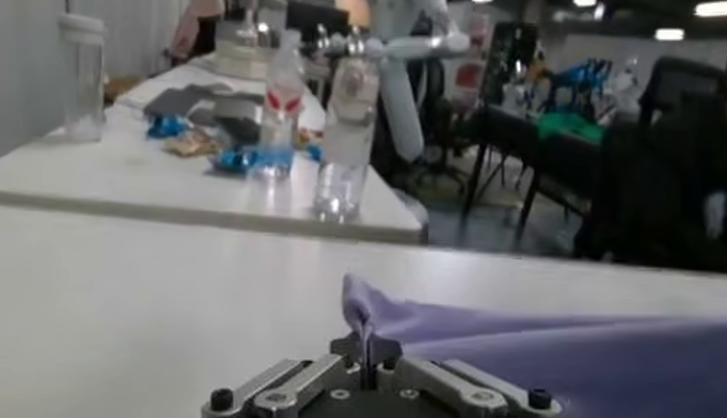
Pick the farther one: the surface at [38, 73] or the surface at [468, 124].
The surface at [468, 124]
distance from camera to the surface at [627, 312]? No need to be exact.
About 54cm
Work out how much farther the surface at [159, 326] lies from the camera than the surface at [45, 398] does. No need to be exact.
About 9cm
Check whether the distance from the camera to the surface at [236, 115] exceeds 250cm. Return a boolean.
False
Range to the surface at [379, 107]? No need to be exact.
About 230cm
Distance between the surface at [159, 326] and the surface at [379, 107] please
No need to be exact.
About 203cm
